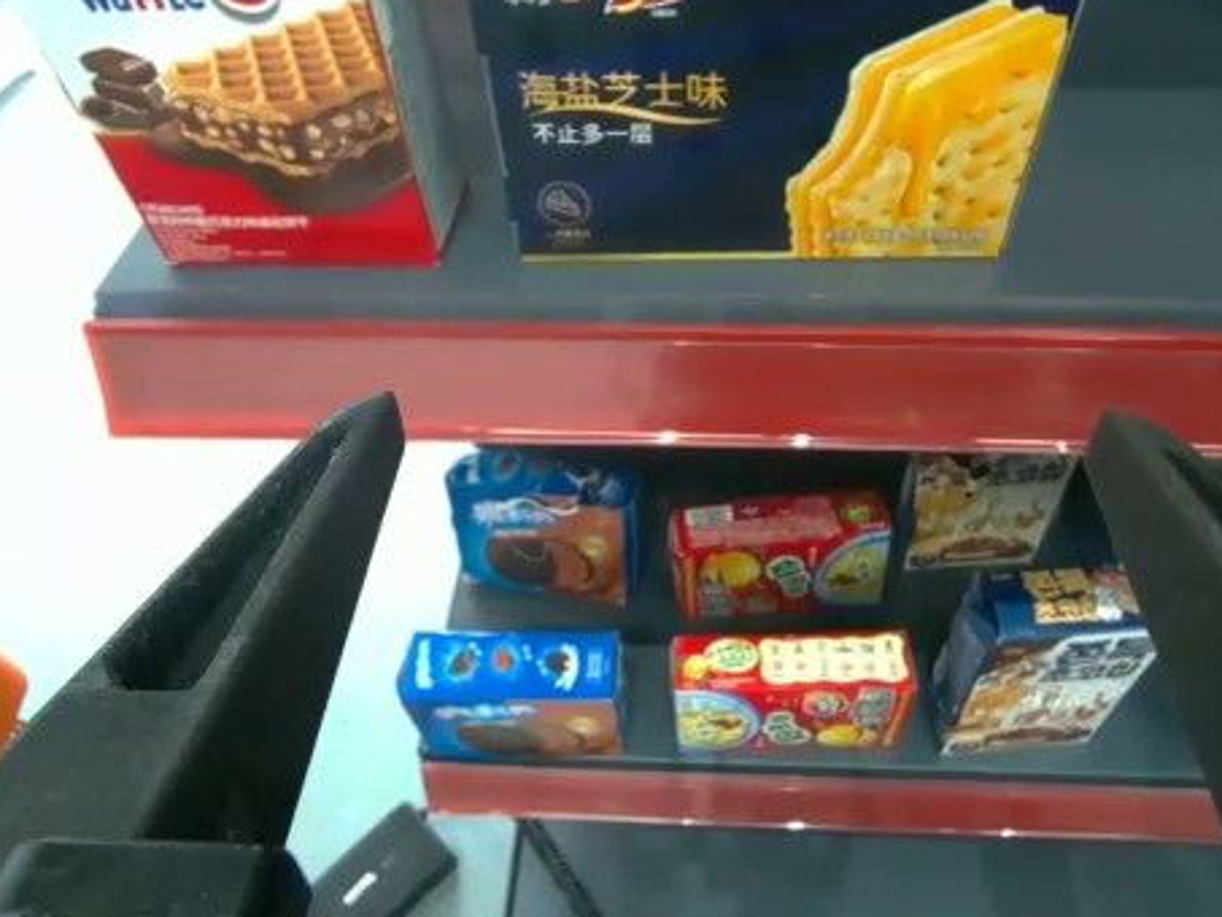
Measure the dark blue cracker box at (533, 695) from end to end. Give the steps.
Real span: about 12.5 cm
Edges: (400, 695), (619, 695)
Span in the image = 619 - 400 = 219 px
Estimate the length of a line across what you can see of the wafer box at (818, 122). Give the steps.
Real span: about 14.9 cm
Edges: (500, 122), (1042, 122)
Span in the image = 1042 - 500 = 542 px
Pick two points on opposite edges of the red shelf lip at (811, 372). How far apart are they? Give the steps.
Real span: about 3.7 cm
Edges: (810, 443), (813, 327)
Span in the image = sqrt((813 - 810)^2 + (443 - 327)^2) = 116 px
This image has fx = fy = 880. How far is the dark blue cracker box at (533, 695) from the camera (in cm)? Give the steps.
Distance = focal length * real span / span in the image = 880 * 12.5 / 219 = 50.2 cm
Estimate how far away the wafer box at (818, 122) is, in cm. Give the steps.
Distance = focal length * real span / span in the image = 880 * 14.9 / 542 = 24.2 cm
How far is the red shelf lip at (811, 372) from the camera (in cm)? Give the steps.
Distance = focal length * real span / span in the image = 880 * 3.7 / 116 = 28.1 cm
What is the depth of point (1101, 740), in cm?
55.9
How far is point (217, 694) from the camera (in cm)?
7.7
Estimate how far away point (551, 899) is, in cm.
88.2
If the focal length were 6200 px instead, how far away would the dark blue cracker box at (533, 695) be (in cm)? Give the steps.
Distance = focal length * real span / span in the image = 6200 * 12.5 / 219 = 353.9 cm
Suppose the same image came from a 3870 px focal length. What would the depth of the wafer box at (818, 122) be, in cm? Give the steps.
Distance = focal length * real span / span in the image = 3870 * 14.9 / 542 = 106.4 cm
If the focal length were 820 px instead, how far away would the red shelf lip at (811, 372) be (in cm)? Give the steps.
Distance = focal length * real span / span in the image = 820 * 3.7 / 116 = 26.2 cm
